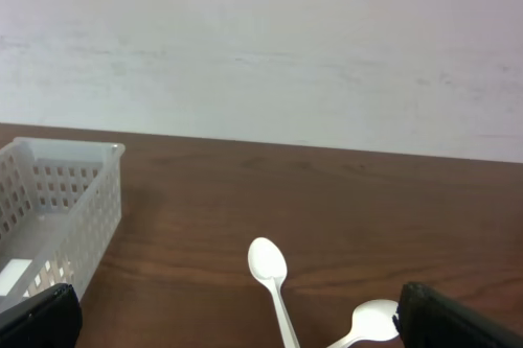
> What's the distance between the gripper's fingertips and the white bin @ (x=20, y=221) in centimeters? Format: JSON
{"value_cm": 36.4}
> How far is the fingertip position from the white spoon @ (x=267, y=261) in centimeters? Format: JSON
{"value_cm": 26.5}
